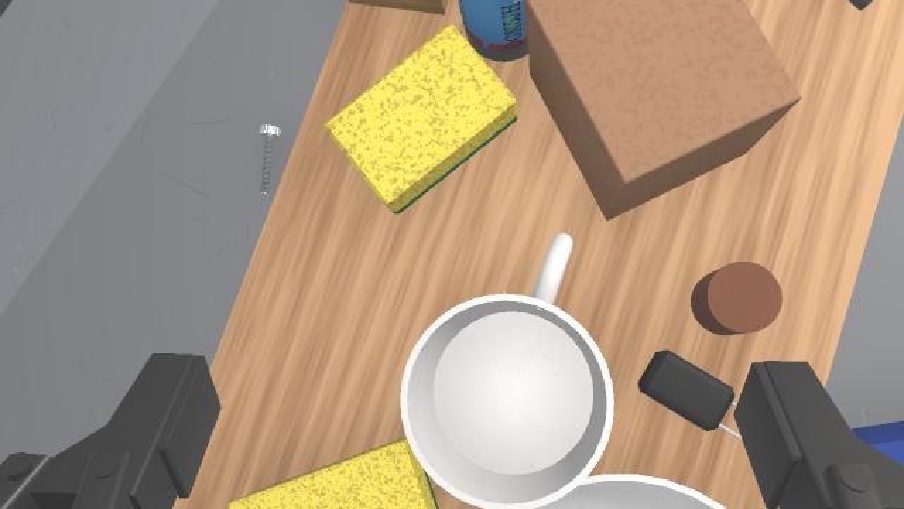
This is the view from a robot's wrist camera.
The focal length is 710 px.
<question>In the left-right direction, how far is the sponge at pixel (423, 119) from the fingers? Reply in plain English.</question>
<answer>The lateral offset of the sponge at pixel (423, 119) from the gripper fingertips is 2.7 centimeters left.</answer>
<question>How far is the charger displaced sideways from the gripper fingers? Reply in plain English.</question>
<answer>The sideways correction needed to align the end effector with the charger is 10.7 centimeters right.</answer>
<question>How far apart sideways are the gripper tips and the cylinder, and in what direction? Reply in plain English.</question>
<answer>The left/right gap between the gripper fingers and the cylinder measures 12.5 centimeters right.</answer>
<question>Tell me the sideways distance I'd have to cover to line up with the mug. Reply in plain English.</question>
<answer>The TCP must translate sideways to align with the mug, by 2.1 centimeters right.</answer>
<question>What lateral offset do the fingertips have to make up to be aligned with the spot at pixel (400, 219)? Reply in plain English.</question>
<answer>The sideways correction needed to align the end effector with the spot at pixel (400, 219) is 4.1 centimeters left.</answer>
